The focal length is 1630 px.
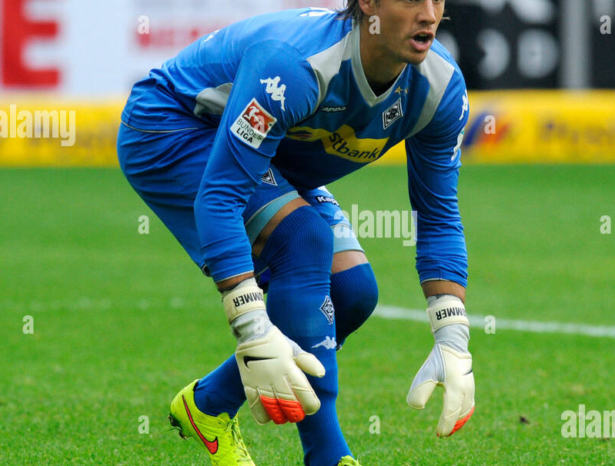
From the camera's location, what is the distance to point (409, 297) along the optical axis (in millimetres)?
10811

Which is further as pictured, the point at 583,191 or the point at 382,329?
the point at 583,191

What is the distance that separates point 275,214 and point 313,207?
0.33 meters

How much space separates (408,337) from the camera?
30.0ft

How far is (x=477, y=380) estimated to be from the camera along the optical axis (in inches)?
306

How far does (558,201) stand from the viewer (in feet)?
58.3

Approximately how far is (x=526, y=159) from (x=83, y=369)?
16.3 meters

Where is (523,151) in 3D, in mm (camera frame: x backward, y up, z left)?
(-23834, 1192, -3170)

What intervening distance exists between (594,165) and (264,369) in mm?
18608

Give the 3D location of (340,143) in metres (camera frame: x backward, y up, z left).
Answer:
(-5.39, 0.30, -0.11)

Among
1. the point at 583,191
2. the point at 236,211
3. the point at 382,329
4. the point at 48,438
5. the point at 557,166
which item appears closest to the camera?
the point at 236,211

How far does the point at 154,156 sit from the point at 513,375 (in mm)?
2960

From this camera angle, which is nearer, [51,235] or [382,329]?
[382,329]

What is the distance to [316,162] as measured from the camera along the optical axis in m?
5.52

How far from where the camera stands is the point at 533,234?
14594 millimetres

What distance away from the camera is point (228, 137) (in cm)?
502

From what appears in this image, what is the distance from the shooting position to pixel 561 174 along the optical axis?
21.5 meters

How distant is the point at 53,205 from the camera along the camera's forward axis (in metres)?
17.3

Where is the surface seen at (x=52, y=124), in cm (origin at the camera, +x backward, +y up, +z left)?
(-2391, 157, 370)

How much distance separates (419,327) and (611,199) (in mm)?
8907

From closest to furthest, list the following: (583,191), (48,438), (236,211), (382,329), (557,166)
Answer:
(236,211), (48,438), (382,329), (583,191), (557,166)

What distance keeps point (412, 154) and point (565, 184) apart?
48.1 feet
